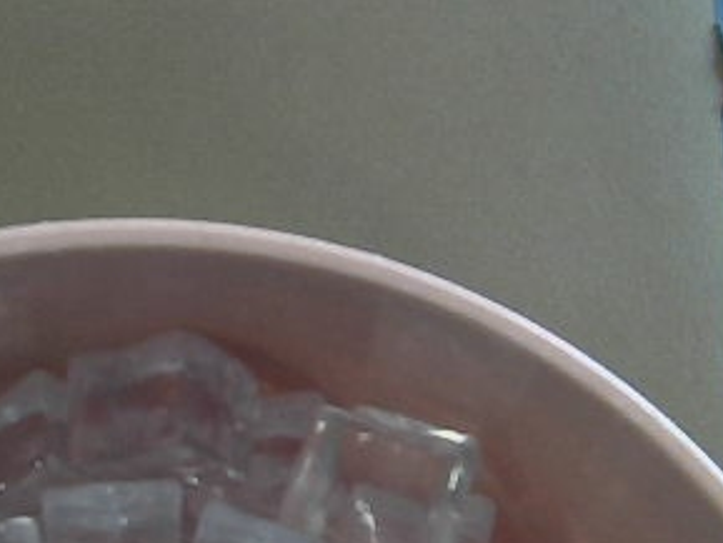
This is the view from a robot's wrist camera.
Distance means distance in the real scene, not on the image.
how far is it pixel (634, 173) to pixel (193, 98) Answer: 95 mm
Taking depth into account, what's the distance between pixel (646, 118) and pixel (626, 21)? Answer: 21 mm
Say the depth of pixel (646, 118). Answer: 263 mm
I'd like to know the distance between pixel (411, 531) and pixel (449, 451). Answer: 14 mm
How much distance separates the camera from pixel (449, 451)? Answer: 183 mm
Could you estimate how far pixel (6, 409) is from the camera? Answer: 182 mm
